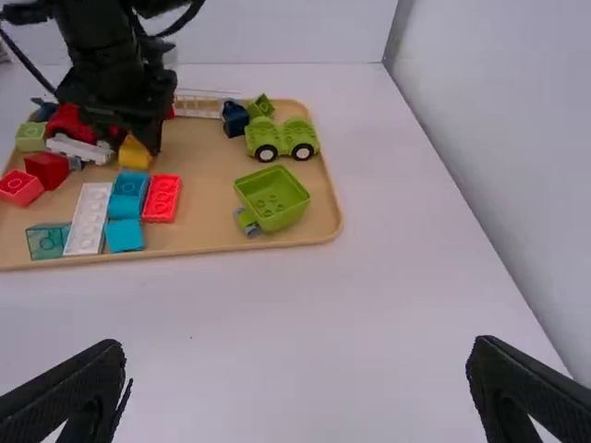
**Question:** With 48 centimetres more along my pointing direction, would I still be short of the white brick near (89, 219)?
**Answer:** no

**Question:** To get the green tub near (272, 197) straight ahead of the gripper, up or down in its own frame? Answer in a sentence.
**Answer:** For pointing at the green tub near (272, 197), the required vertical shift in the tool frame is down.

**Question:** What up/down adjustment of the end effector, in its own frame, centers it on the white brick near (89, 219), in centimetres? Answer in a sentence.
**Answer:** The gripper's vertical error to the white brick near (89, 219), expressed in its own frame, is 9 centimetres down.

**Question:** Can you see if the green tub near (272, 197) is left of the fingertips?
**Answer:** yes

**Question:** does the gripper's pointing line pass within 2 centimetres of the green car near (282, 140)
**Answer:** no

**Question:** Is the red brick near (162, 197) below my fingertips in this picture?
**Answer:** No.

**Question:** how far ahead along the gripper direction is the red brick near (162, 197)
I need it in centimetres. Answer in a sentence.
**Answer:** Ignoring sideways offset, the red brick near (162, 197) is ahead of the fingertips along the gripper's pointing direction by 31 centimetres.

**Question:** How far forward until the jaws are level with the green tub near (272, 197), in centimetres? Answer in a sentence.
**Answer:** For the fingertips to be even with the green tub near (272, 197), the arm must advance 31 centimetres.

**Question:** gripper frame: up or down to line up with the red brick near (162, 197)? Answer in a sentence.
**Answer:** In the gripper's frame, the vertical direction toward the red brick near (162, 197) is down.

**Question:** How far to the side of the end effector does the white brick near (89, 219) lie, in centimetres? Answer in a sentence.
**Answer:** The side offset from the fingertips to the white brick near (89, 219) works out to 22 centimetres left.

